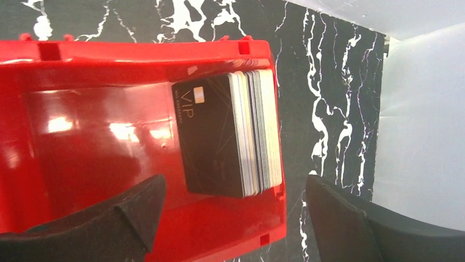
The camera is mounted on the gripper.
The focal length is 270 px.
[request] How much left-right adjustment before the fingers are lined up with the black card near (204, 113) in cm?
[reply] Left 2.1 cm
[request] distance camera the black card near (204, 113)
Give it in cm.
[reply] 18.6 cm
